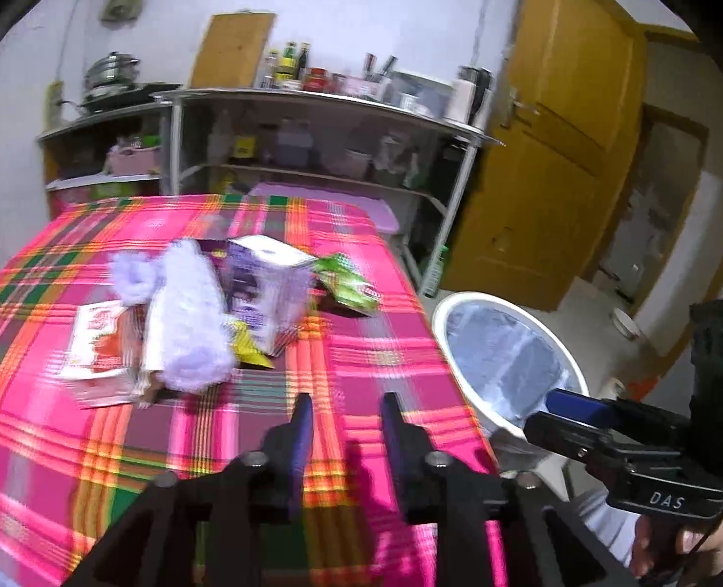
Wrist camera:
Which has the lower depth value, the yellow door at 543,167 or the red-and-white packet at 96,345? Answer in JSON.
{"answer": "red-and-white packet"}
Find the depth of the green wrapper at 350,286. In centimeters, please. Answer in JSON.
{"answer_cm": 26.1}
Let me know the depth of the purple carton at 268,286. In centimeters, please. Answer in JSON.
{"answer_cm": 18.6}
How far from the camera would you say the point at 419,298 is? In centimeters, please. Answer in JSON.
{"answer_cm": 125.3}
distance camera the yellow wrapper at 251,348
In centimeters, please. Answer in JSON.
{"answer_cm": 18.8}
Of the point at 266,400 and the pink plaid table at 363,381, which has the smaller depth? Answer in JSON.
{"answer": "point at 266,400"}
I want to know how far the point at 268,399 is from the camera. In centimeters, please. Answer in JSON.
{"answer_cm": 18.0}
